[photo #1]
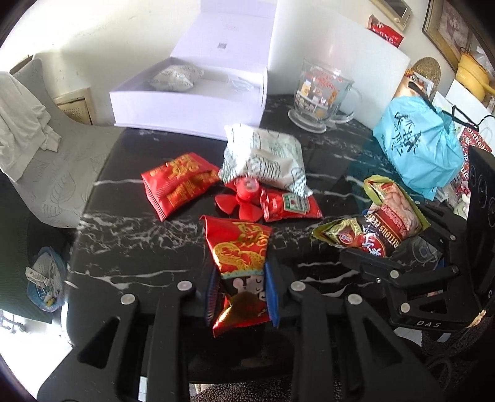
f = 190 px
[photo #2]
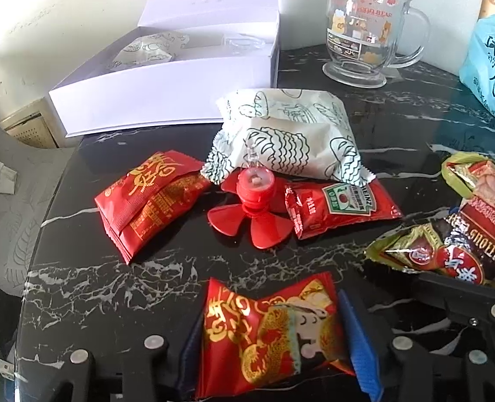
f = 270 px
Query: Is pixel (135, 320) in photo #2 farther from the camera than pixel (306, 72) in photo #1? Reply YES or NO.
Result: NO
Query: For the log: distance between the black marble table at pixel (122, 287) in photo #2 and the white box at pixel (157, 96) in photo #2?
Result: approx. 154 millimetres
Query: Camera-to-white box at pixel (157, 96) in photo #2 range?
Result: approx. 207 millimetres
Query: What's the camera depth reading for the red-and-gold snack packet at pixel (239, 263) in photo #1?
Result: approx. 97 millimetres
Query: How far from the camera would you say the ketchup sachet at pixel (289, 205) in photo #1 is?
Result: approx. 190 millimetres
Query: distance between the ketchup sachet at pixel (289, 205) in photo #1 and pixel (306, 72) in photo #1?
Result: approx. 216 millimetres
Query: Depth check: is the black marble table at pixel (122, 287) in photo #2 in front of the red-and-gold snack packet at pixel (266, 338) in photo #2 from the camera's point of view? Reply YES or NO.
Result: NO
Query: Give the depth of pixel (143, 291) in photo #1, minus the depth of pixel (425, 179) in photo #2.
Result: -41 millimetres
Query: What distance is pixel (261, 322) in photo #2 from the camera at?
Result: approx. 87 millimetres
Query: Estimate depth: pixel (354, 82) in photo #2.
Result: approx. 258 millimetres
